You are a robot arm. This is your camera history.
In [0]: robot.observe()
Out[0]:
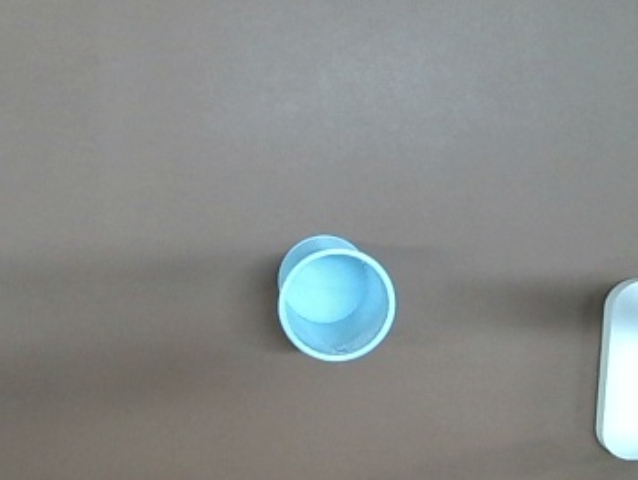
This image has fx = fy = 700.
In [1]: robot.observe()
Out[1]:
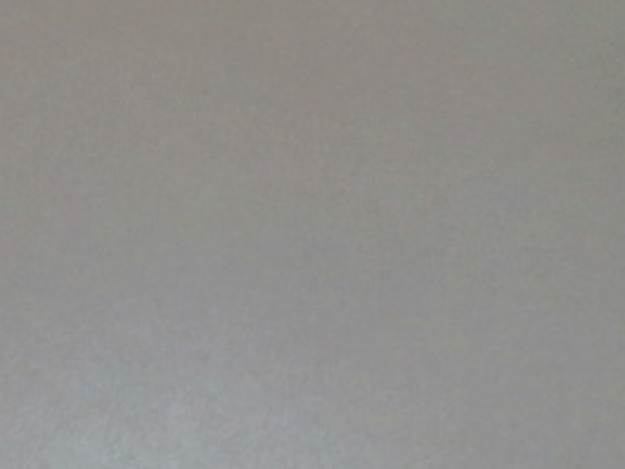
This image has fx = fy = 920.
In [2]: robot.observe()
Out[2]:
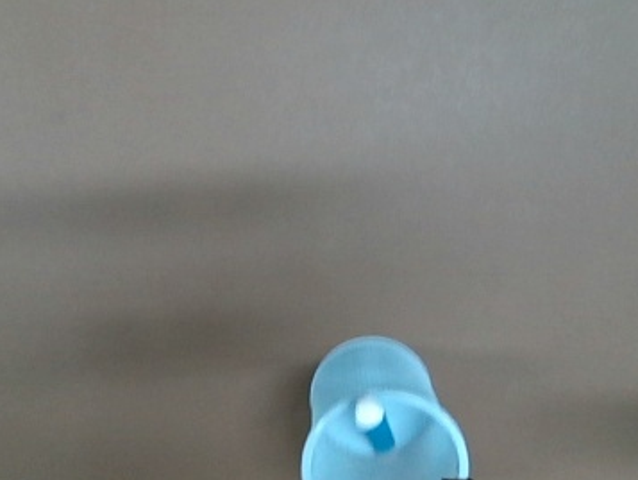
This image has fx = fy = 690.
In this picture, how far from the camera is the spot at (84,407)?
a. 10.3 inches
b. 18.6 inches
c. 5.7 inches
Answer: b
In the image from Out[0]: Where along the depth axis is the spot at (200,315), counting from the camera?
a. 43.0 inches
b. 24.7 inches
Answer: b
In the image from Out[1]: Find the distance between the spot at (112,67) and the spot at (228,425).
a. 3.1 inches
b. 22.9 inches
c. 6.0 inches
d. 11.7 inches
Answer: c
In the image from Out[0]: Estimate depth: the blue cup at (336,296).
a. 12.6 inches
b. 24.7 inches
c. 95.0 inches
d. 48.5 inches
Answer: b
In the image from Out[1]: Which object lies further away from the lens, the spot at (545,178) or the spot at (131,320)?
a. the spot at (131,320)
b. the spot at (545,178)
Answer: b
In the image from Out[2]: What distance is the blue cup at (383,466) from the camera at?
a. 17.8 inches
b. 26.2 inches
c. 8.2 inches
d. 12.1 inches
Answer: a
